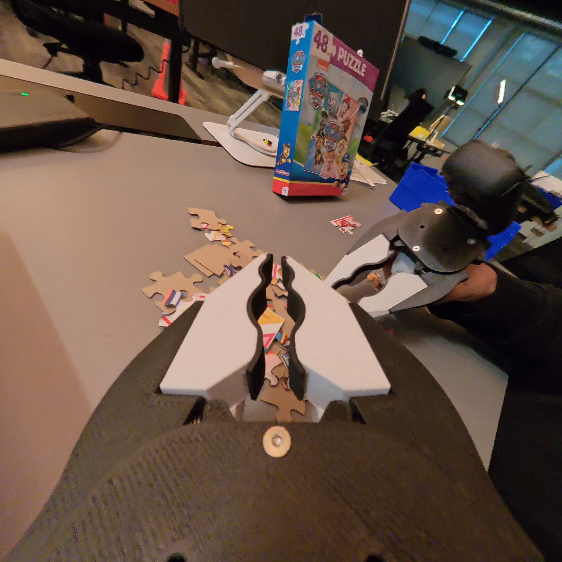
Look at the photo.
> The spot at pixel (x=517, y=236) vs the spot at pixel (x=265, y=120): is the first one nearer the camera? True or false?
False
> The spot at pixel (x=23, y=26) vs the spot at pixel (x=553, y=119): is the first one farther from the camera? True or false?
False
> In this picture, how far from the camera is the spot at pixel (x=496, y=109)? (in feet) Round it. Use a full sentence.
In this image, the depth of the spot at pixel (x=496, y=109) is roughly 15 ft.
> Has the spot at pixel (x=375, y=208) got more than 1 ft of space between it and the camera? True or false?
True
